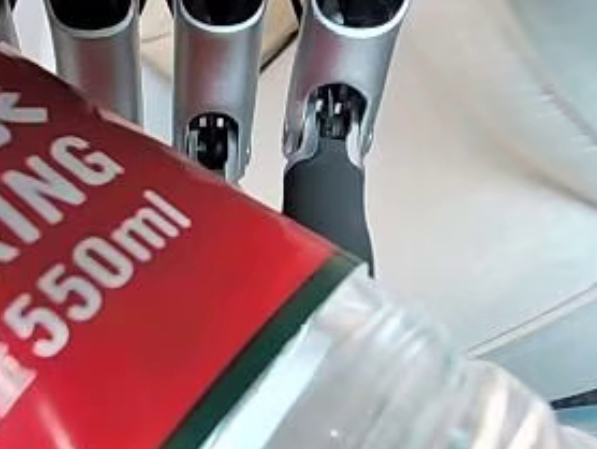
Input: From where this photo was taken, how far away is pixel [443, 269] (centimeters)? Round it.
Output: 50 centimetres.
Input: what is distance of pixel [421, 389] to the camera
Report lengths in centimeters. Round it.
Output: 7 centimetres.
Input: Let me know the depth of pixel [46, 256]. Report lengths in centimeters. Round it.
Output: 7 centimetres.
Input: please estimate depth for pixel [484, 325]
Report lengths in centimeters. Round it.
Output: 52 centimetres.
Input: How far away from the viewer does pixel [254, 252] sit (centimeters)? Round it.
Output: 7 centimetres.
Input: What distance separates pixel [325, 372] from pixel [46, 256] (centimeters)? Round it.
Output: 3 centimetres.
